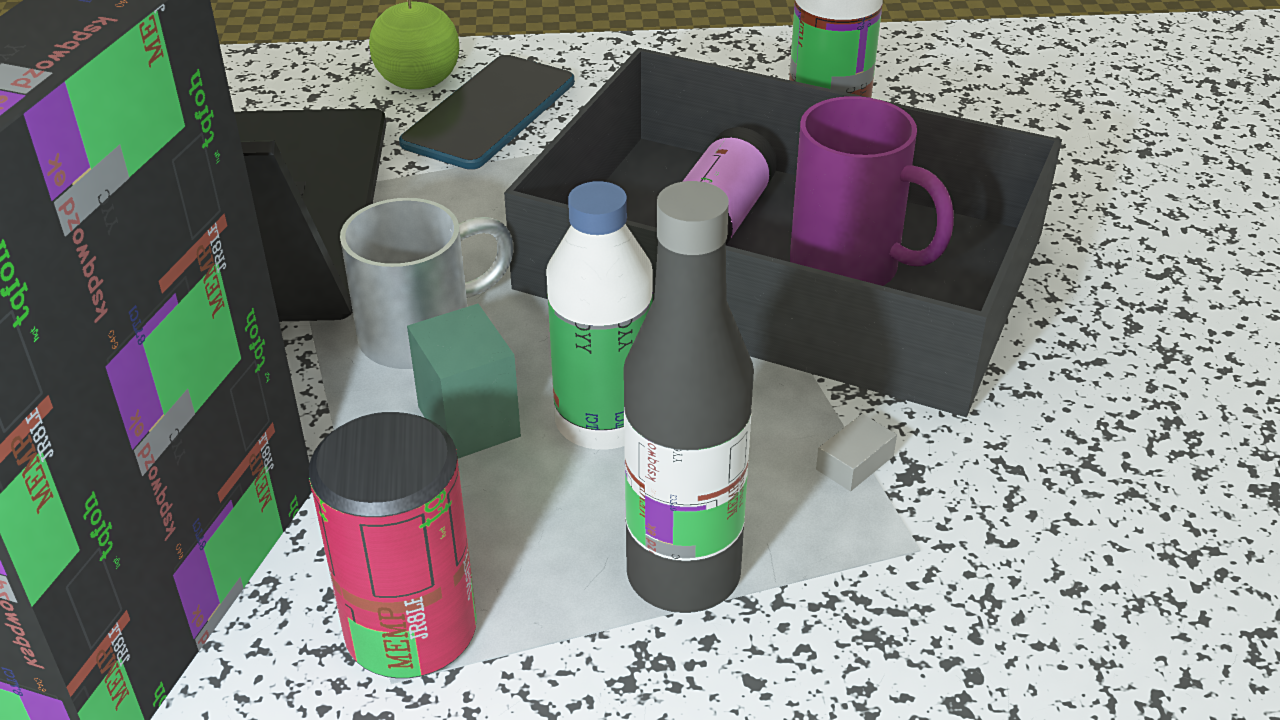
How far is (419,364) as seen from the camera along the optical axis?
2.657ft

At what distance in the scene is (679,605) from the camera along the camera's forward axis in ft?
2.386

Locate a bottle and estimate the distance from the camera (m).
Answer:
(687,415), 0.642 m

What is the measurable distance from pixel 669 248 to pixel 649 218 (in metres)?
0.387

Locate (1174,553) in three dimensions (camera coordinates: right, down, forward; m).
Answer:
(0.282, 0.102, 0.762)

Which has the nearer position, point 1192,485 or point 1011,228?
point 1192,485

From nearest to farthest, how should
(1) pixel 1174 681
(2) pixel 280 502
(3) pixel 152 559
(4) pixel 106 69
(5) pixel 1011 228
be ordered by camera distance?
(4) pixel 106 69
(3) pixel 152 559
(1) pixel 1174 681
(2) pixel 280 502
(5) pixel 1011 228

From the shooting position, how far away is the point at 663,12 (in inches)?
98.86

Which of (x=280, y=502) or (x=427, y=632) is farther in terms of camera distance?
(x=280, y=502)

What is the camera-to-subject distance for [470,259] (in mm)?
959

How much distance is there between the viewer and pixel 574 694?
2.279ft

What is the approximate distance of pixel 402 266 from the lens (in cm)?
82.4

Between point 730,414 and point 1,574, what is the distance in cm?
31.0

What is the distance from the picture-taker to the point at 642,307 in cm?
76.9

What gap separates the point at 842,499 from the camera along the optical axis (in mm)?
791

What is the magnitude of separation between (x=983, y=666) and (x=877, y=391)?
0.201 m

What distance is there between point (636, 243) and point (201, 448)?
0.802ft

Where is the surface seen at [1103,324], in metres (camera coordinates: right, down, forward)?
(0.291, -0.022, 0.907)
